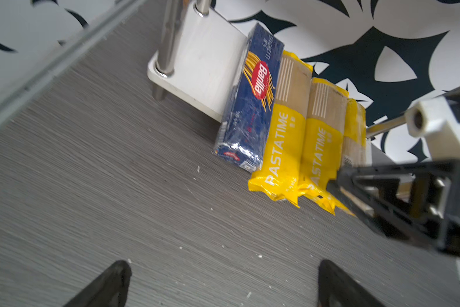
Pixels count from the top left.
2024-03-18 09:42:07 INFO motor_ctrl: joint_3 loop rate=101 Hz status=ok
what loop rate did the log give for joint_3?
101 Hz

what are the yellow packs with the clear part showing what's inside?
they're packs of pastatime pasta.

What's the hand-relative offset to the dark blue Barilla pack at (252, 100)? Measure in inches. Round it.
2 inches to the right / 1 inch up / 9 inches forward

Vertically, in the tool's frame, how far is it from the tool tip's line to the chrome post at (169, 39)? Measure in inches. Round it.
4 inches up

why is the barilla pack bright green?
it isn't, it's dark blue

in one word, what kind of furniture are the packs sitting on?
shelf

